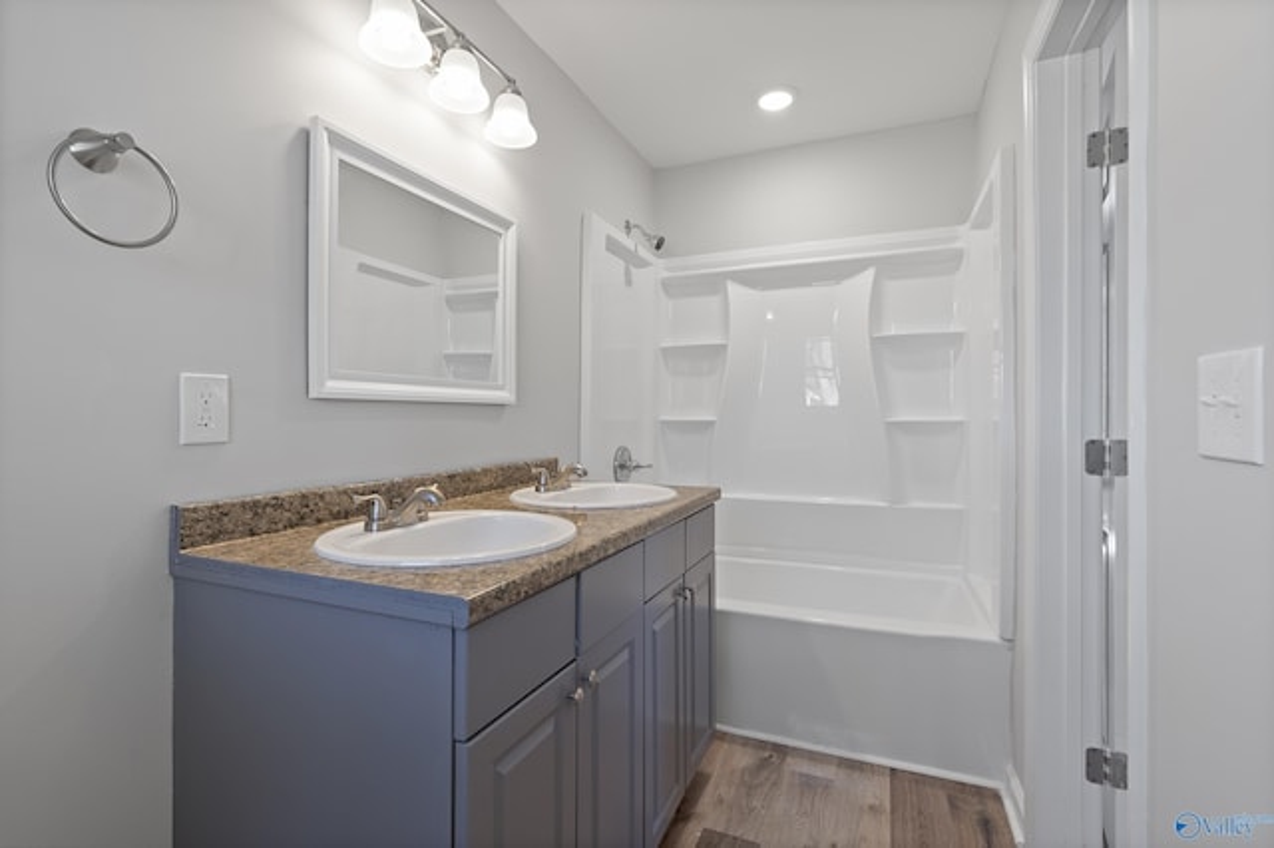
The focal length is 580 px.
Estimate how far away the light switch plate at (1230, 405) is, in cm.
63.3
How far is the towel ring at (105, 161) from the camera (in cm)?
90.3
